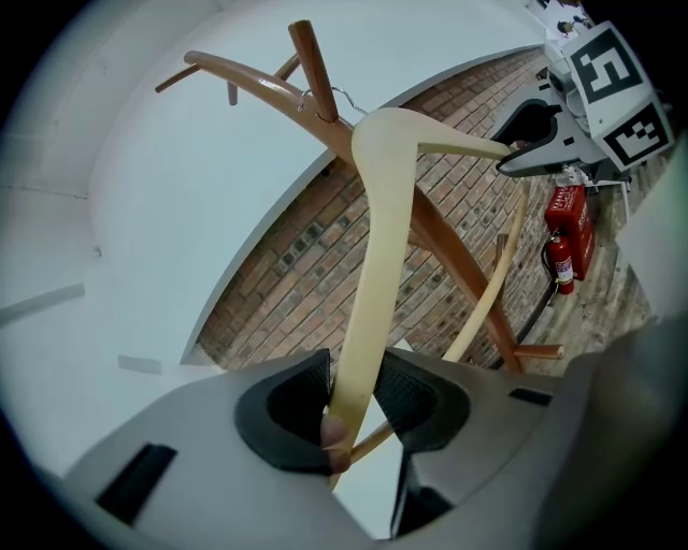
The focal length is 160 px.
Euclidean the surface at [362, 409]–the surface at [232, 226] - 51.4 cm
nearer item, the surface at [284, 304] vs the surface at [362, 409] - The surface at [362, 409]
closest between the surface at [261, 265] and the surface at [232, 226] - The surface at [232, 226]
viewer distance to the surface at [309, 127] - 12.6 cm
measured depth of the surface at [435, 332] - 63.1 cm
the surface at [309, 127] to the surface at [261, 265] dist - 54.1 cm
